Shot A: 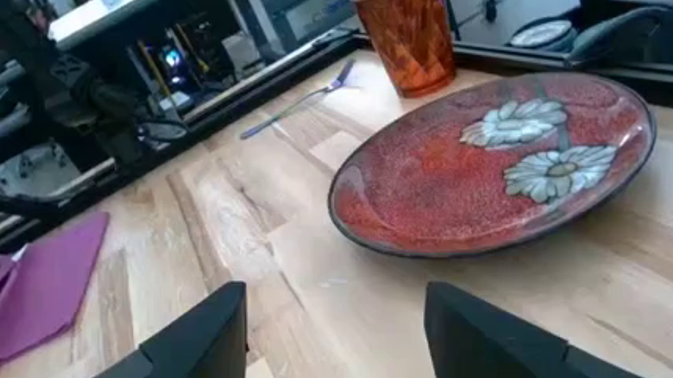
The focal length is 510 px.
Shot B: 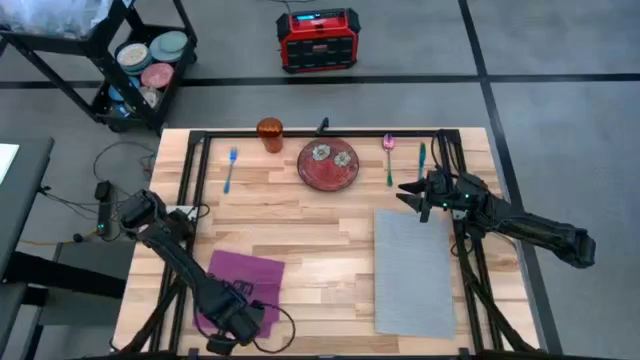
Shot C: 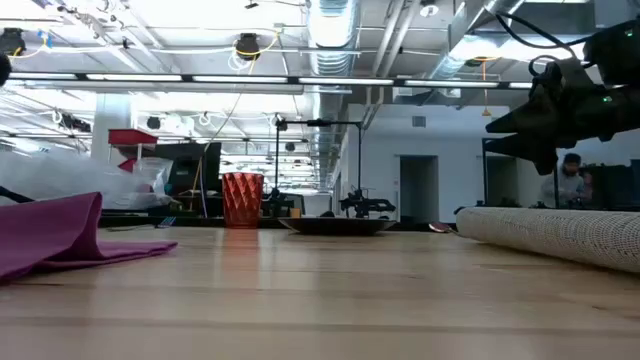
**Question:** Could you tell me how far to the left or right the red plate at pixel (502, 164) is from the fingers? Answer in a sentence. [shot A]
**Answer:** It's 13.7 cm right.

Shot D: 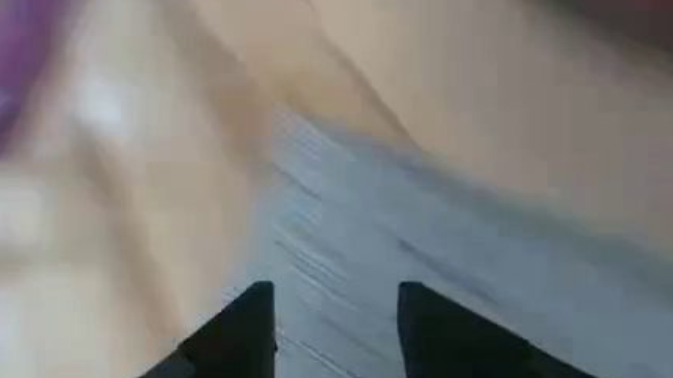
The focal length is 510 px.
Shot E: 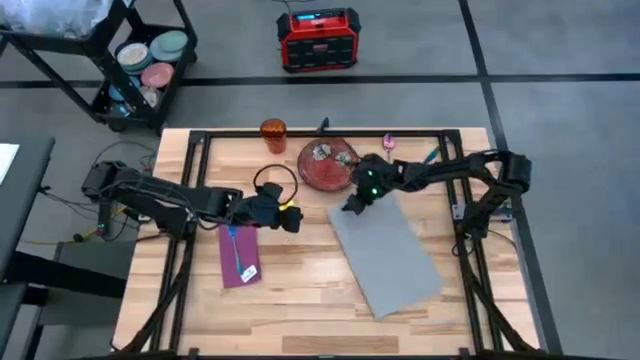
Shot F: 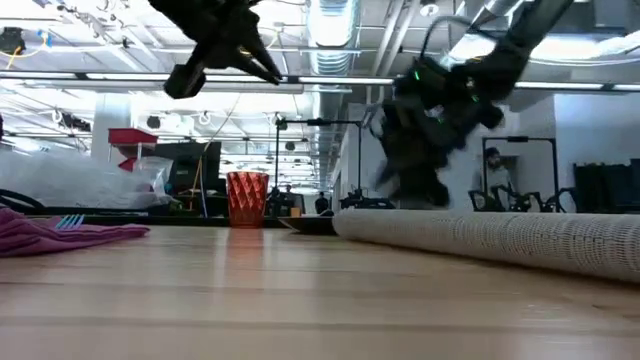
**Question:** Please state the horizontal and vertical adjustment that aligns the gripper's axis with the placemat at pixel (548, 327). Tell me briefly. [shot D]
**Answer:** Roughly 5.9 cm right and 2.0 cm down.

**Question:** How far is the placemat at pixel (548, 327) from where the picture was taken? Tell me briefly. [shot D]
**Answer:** About 13.7 cm.

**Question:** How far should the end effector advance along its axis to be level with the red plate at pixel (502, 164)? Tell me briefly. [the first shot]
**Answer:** The red plate at pixel (502, 164): 25.4 cm.

